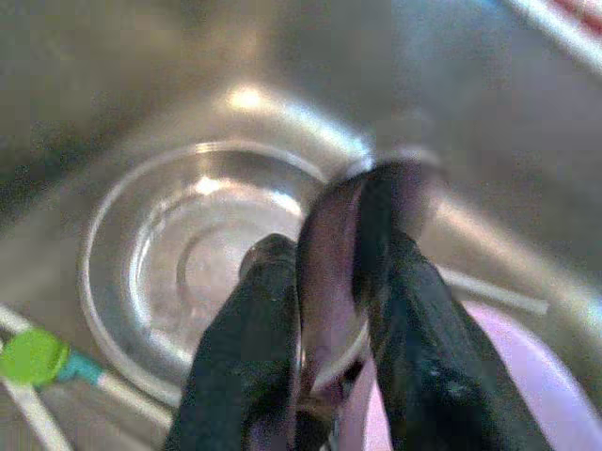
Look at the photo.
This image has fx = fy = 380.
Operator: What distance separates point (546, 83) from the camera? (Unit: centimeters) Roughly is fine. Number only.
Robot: 20
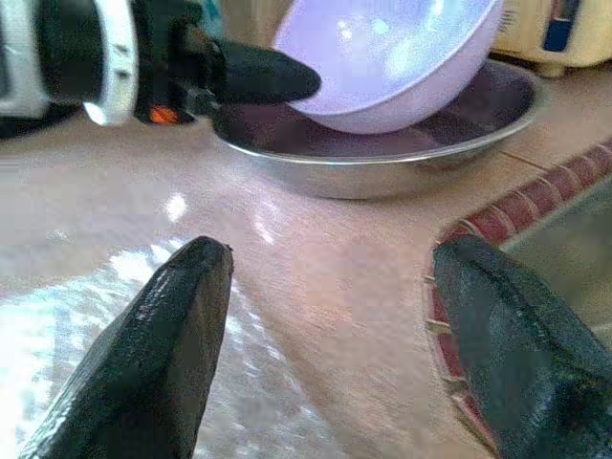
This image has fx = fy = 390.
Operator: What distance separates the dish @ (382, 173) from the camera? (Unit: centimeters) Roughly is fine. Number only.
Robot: 16
